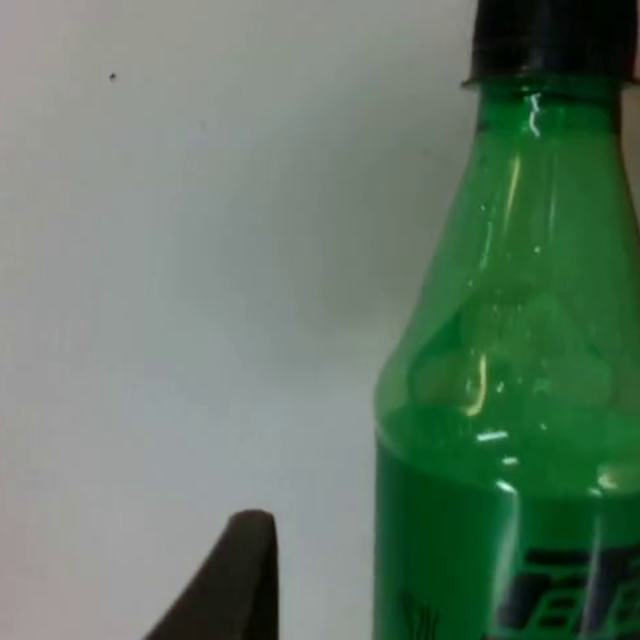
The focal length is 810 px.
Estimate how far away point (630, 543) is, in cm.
13.7
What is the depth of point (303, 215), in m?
0.184
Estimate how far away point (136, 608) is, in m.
0.205
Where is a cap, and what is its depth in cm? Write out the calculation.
Pixel: (555, 38)
Edges: (472, 41), (635, 41)
Apparent span = 635 - 472 = 163 px
Real span: about 2.8 cm
Distance = focal length * real span / apparent span = 810 * 2.8 / 163 = 13.9 cm
